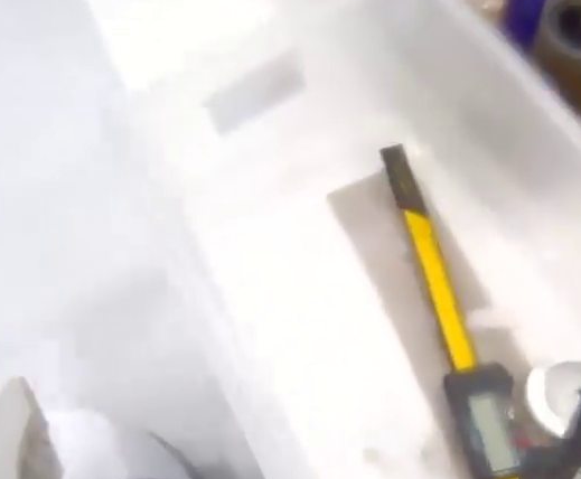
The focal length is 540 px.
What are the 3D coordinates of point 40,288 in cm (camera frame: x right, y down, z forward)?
(-57.0, 11.1, 123.6)

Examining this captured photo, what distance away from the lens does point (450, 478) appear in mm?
264

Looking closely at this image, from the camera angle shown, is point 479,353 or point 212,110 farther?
point 212,110

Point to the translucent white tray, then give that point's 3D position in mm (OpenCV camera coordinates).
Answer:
[495, 41], at (105, -101, 296)

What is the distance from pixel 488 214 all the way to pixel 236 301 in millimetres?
169

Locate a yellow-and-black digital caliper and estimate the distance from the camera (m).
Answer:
(442,302), 0.307 m

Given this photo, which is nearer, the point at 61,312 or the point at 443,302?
the point at 443,302

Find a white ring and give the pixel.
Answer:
(549, 391)

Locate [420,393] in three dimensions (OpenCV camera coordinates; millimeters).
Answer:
(72, 86, 290)

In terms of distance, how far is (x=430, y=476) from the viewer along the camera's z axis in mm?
266

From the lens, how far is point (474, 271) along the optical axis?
0.326 m

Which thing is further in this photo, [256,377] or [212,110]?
[212,110]

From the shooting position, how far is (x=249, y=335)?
32.5 cm

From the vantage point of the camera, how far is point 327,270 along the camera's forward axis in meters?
0.340

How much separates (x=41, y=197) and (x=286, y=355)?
123.9 cm

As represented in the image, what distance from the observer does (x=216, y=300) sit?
341mm

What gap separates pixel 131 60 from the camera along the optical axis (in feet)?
1.531

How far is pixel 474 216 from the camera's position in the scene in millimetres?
346

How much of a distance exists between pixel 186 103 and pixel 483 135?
0.186 m

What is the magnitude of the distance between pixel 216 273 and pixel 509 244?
185 millimetres
